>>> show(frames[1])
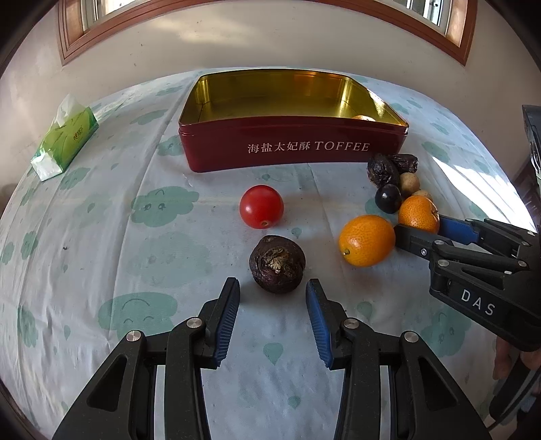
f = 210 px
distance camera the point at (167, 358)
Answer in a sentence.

The camera is 5.4 centimetres from the point at (167, 358).

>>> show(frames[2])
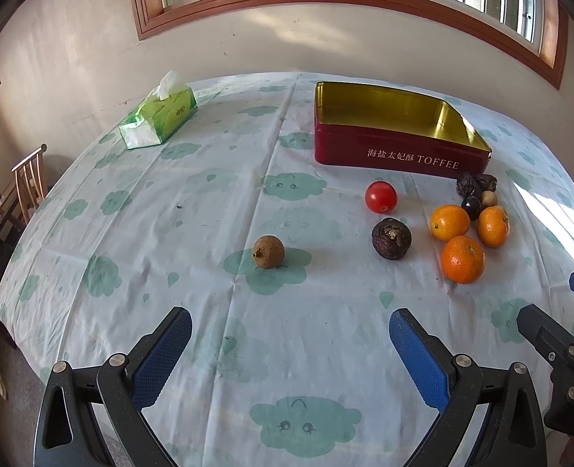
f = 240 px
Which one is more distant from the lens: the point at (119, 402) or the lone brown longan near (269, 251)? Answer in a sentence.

The more distant is the lone brown longan near (269, 251).

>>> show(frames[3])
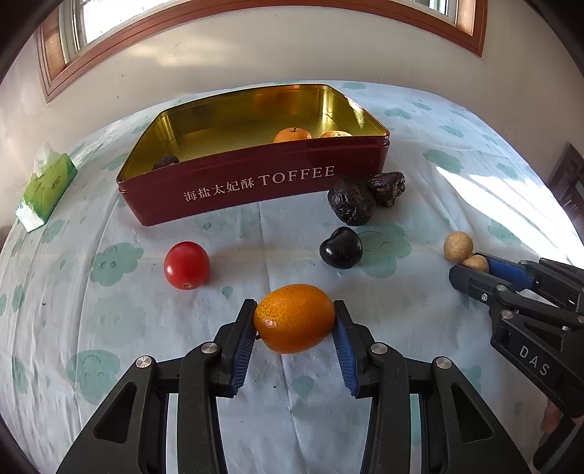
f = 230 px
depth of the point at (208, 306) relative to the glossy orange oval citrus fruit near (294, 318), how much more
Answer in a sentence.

I'd say 3.6 centimetres.

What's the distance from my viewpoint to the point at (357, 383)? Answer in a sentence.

I'd say 6.4 centimetres.

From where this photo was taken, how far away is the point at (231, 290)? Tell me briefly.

Close to 13.8 centimetres.

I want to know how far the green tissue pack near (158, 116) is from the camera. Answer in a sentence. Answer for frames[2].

That's 31.4 centimetres.

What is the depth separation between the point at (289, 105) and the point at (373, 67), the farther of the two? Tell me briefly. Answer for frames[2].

About 17.0 centimetres.

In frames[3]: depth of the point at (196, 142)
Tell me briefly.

25.3 centimetres or so.

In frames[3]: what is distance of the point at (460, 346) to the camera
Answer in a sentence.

The depth is 10.7 centimetres.

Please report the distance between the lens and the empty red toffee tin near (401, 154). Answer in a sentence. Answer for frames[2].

I'd estimate 23.3 centimetres.

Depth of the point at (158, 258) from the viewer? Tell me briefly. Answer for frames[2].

Maybe 20.0 centimetres.

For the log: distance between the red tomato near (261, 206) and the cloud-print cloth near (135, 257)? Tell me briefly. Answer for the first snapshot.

About 10.5 centimetres.

